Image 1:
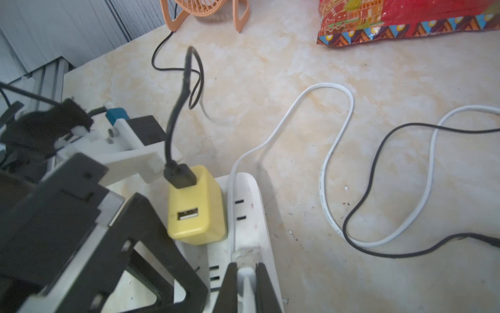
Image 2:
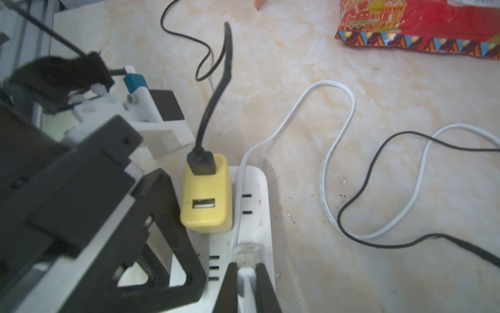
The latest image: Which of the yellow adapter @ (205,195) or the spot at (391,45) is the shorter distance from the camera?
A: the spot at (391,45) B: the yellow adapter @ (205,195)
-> B
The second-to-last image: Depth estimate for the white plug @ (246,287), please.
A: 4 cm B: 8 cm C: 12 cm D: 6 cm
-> B
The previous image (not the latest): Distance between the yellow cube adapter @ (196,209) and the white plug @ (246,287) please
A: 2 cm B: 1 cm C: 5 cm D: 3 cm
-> C
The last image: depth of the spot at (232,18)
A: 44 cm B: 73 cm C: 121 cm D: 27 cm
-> D
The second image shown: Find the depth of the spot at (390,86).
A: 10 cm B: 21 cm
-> B
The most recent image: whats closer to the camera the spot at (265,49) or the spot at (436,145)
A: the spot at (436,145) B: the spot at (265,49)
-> A
